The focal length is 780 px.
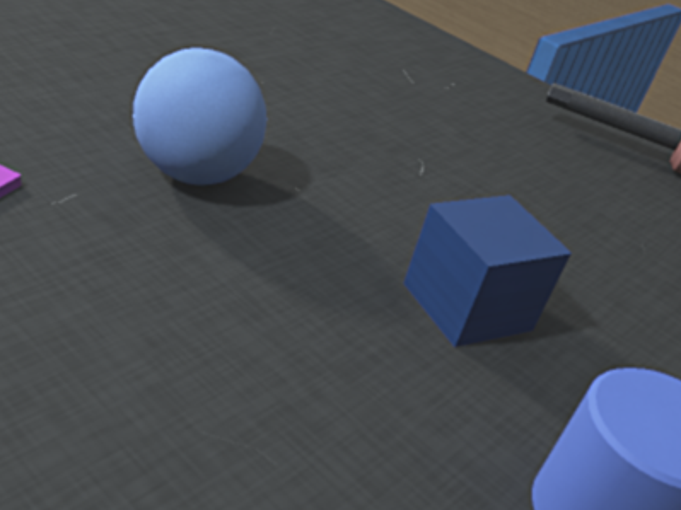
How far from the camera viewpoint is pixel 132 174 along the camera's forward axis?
26.0cm

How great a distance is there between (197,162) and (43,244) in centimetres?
5.2

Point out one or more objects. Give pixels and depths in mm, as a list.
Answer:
- ball [200, 116]: 235 mm
- cube [483, 268]: 209 mm
- cylinder [637, 473]: 153 mm

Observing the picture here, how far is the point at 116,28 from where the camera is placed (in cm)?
35.3

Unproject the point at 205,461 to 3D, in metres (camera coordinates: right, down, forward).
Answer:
(-0.031, 0.047, 0.172)

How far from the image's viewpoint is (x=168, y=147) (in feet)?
0.786

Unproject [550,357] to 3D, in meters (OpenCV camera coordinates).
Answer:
(0.061, 0.030, 0.229)

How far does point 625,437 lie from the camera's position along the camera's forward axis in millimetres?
157

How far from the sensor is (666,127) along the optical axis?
346mm

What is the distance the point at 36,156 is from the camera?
257 mm

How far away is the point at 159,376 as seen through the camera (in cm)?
19.0

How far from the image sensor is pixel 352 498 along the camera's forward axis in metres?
0.173
